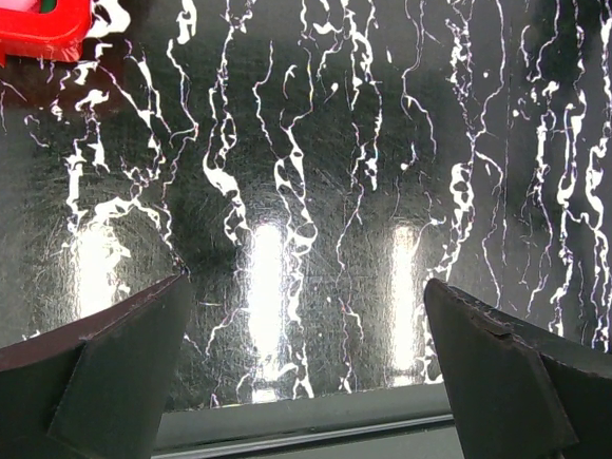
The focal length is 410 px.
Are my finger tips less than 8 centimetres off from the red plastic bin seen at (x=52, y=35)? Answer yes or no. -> no
